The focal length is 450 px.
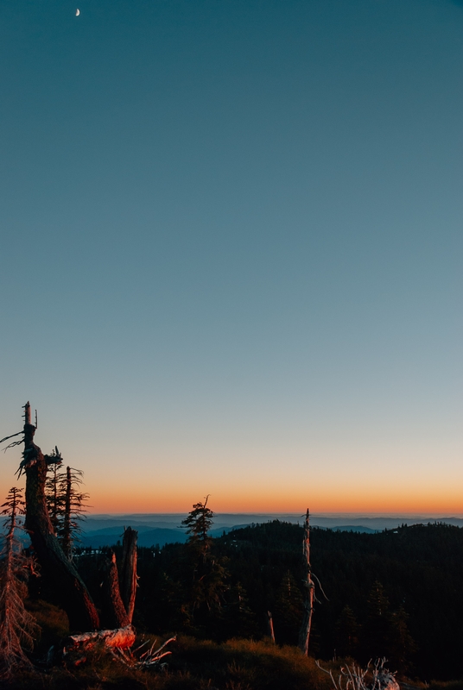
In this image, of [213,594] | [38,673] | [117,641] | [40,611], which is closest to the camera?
[38,673]

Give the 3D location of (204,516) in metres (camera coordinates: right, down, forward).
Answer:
(-2.14, 13.45, 35.31)

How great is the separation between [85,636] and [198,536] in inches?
912

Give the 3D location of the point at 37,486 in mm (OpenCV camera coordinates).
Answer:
(-6696, 4907, 15539)

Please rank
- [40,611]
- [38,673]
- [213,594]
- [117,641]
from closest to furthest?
1. [38,673]
2. [117,641]
3. [40,611]
4. [213,594]

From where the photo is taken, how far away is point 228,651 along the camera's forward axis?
15750mm

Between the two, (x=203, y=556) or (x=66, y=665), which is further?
(x=203, y=556)

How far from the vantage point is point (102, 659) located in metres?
12.6

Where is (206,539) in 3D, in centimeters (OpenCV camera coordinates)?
(-192, 1523, 3519)

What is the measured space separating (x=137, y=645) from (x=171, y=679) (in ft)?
16.8

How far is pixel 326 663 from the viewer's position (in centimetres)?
1836

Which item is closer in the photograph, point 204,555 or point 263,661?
point 263,661

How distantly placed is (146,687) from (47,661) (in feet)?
10.4

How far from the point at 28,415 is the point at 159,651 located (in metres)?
9.30

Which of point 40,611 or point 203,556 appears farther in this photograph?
point 203,556

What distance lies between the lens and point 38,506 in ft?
50.3

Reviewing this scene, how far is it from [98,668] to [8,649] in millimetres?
2580

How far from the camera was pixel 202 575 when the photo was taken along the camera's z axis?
1355 inches

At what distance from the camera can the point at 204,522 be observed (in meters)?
35.2

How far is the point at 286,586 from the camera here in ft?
137

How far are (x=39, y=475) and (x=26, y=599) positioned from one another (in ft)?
71.1

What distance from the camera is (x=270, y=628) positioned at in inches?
1278

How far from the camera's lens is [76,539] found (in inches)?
1347
